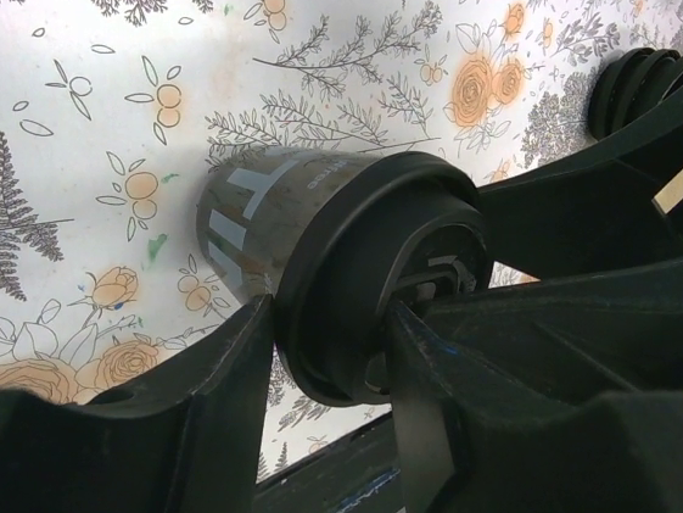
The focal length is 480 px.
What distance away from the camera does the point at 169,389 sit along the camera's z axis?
0.077 metres

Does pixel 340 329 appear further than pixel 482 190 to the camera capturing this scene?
No

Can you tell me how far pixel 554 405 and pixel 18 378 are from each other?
0.195 meters

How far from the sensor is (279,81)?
0.212 metres

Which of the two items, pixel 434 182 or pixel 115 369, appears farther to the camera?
pixel 115 369

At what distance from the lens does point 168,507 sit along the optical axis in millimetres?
61

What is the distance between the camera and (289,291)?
133mm

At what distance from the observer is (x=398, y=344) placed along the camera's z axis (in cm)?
10.9

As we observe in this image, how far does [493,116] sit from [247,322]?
27.1cm

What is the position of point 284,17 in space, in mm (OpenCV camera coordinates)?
(-25, -103, 204)

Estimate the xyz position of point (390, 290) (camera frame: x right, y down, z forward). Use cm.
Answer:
(1.3, 0.9, 12.8)

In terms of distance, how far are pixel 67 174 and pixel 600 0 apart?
397 mm

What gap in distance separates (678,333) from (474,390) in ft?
0.288

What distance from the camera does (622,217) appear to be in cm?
18.8

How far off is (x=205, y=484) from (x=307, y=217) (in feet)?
0.298

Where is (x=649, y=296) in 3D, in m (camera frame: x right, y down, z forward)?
(0.082, 0.011, 0.128)

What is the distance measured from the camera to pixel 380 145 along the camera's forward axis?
267 millimetres

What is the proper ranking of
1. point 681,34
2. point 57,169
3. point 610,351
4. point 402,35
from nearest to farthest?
point 610,351
point 57,169
point 402,35
point 681,34

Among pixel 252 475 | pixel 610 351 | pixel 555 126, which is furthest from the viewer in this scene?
pixel 555 126

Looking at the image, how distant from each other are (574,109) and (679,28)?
205 mm

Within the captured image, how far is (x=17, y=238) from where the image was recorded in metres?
0.166

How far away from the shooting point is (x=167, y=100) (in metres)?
0.184

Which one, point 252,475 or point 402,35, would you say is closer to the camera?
point 252,475
